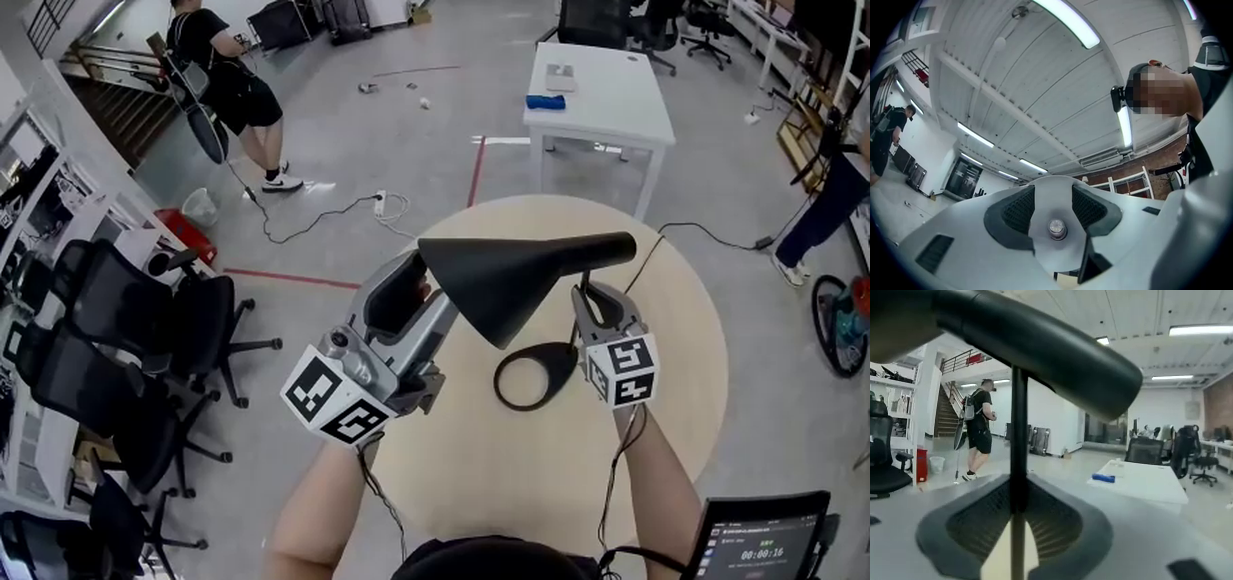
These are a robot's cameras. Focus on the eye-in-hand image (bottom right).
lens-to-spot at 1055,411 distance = 4.66 metres
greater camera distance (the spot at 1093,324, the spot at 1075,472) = the spot at 1075,472
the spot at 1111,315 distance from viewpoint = 1.90 metres
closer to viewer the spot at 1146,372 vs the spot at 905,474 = the spot at 905,474
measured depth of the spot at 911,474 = 1.58 metres
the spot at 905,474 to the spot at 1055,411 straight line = 4.07 metres
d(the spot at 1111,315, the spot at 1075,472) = 3.11 metres
